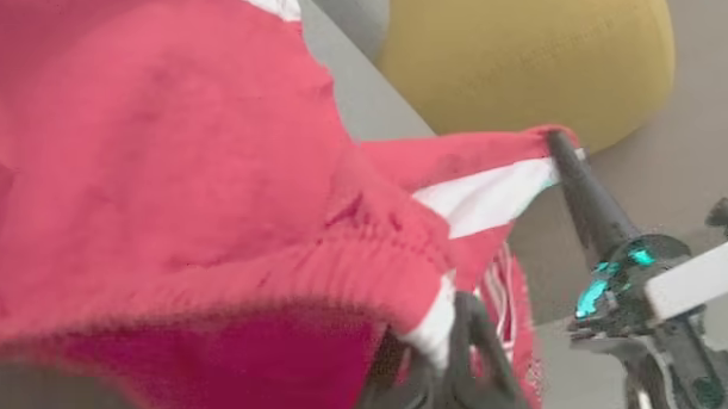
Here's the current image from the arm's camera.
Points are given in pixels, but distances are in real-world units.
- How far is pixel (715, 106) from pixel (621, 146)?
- 15.9 centimetres
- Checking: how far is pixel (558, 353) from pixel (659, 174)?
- 39.6 centimetres
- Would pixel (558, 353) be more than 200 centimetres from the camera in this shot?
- no
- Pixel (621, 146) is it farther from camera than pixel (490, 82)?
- yes
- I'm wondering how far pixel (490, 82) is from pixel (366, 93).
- 29.5 centimetres
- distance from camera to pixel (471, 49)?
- 79.5 centimetres
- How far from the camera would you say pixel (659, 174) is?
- 90.9 centimetres
